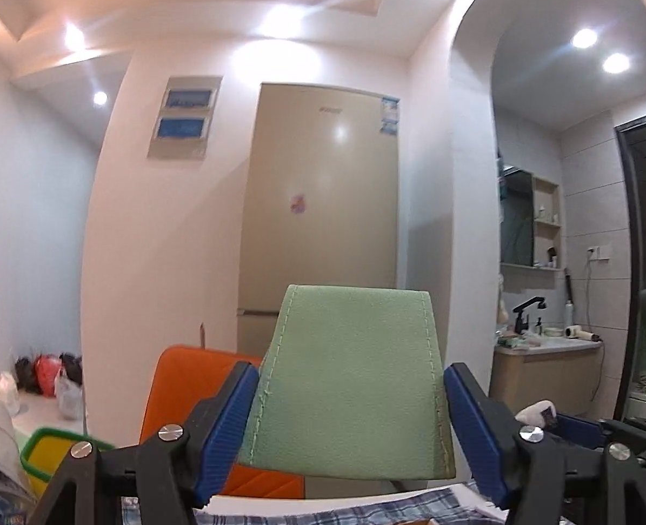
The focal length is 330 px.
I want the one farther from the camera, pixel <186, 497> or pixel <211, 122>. Pixel <211, 122>
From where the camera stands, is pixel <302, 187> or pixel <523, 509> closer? Pixel <523, 509>
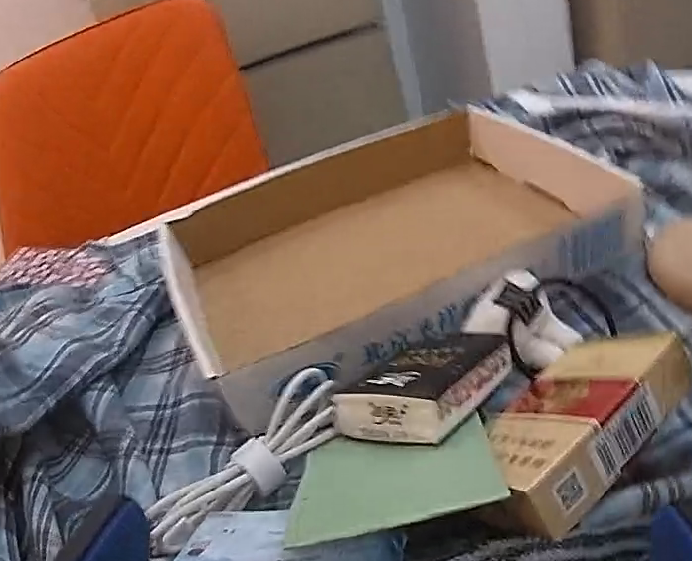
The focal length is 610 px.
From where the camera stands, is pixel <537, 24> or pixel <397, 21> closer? Pixel <537, 24>
